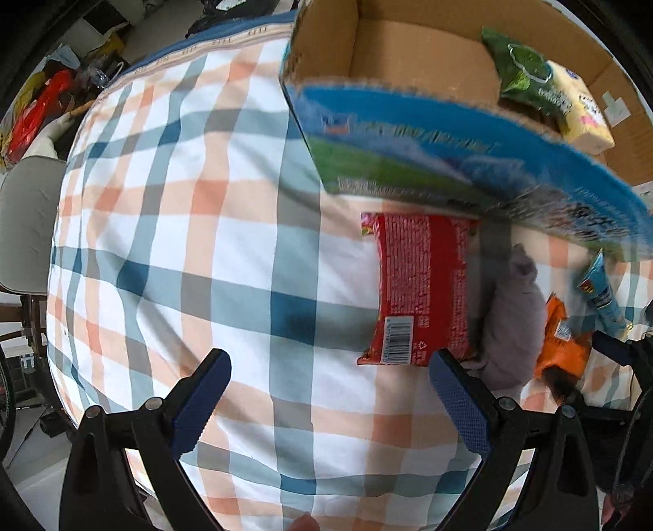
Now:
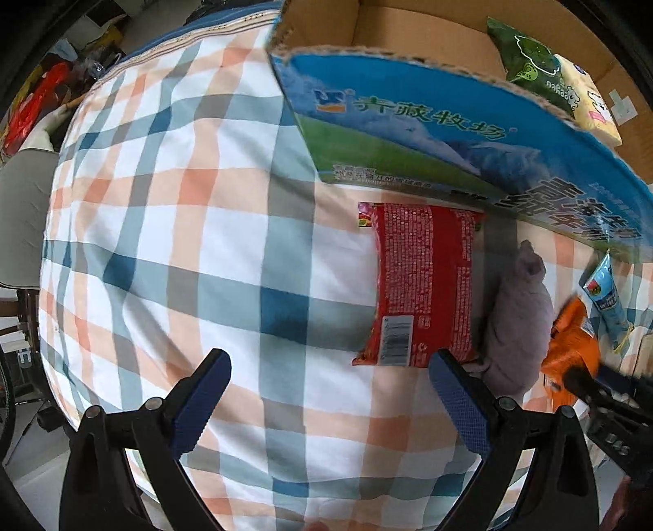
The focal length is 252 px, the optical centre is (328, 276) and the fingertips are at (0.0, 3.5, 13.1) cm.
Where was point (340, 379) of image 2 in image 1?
[346, 378]
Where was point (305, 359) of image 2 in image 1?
[312, 359]
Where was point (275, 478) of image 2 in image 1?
[283, 476]
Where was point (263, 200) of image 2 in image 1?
[272, 210]
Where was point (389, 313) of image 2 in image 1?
[391, 314]
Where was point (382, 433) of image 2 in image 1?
[386, 430]
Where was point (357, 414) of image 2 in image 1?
[362, 412]
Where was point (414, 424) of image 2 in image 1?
[415, 422]
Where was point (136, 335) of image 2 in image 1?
[150, 338]
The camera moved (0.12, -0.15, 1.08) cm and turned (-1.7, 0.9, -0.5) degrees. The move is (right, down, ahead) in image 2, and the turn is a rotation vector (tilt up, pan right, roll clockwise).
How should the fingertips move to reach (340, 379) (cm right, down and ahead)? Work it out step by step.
Match in image 1: (346, 378)
Lens distortion: too large to triangulate
Depth ≈ 14.0 cm
Right of the camera ≈ 0.8 cm
Down from the camera ≈ 6.1 cm
Offset = (right, down, depth) - fingertips = (0.8, 6.1, 14.0) - (0.0, 3.5, 13.1) = (0.8, 2.6, 0.9) cm
Would closing now pinch that exact spot? no
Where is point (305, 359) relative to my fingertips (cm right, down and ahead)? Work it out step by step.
Match in image 1: (312, 359)
Lens distortion: small
Without the rotation = (312, 359) rotated by (1.7, -0.9, 0.5) degrees = (308, 351)
Disparity in y = 351 - 359 = -8 px, too small to triangulate
Depth ≈ 14.1 cm
Right of the camera ≈ -1.3 cm
Down from the camera ≈ 4.9 cm
Offset = (right, down, depth) - fingertips = (-1.3, 4.9, 14.1) - (0.0, 3.5, 13.1) = (-1.3, 1.4, 1.0) cm
Would closing now pinch that exact spot? maybe
